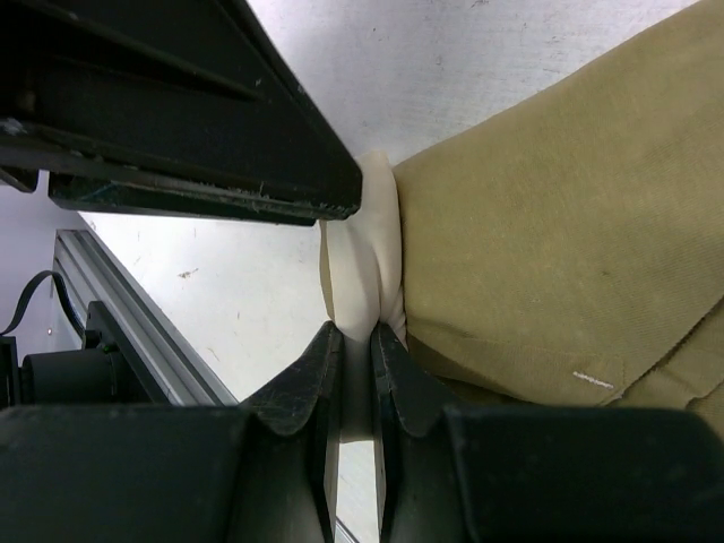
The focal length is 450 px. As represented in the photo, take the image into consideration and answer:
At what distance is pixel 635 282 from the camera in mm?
101

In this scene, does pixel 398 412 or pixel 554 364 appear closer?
pixel 398 412

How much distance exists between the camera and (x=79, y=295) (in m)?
0.48

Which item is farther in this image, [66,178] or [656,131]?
[66,178]

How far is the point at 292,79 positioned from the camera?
10.9cm

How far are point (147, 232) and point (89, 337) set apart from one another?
13.9 cm

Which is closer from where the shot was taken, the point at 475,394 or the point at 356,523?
the point at 475,394

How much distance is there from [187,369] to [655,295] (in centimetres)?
26.3

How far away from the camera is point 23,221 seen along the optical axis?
0.53 metres

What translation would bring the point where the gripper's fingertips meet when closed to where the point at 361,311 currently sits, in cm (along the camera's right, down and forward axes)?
(0.3, -0.6, -1.2)

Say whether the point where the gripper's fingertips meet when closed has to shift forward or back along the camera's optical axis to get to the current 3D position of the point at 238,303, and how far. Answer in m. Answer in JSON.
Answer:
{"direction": "forward", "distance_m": 0.086}

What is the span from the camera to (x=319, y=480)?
7.2 cm

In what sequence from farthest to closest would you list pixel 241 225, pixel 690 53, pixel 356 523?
pixel 241 225
pixel 356 523
pixel 690 53

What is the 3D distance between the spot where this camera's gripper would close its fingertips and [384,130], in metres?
0.07

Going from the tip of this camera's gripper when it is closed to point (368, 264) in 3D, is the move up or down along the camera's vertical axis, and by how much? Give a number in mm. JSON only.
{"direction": "up", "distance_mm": 21}

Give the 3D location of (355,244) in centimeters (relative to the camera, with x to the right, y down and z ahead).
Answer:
(-0.1, -0.8, 13.9)

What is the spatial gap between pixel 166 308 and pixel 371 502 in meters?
0.21

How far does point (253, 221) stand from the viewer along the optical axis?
0.14 metres

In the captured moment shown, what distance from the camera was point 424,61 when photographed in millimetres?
149

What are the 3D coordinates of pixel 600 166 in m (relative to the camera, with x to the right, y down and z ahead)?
(0.058, -0.025, 0.107)

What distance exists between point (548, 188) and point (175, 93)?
0.304ft

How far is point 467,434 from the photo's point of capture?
1.37 inches

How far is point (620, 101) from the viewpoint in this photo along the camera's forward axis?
4.12 inches

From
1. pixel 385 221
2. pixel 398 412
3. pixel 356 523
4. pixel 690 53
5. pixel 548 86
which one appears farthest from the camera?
pixel 356 523

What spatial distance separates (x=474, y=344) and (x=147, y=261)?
0.28m

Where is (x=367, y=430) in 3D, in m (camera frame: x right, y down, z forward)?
(0.002, 0.048, 0.134)
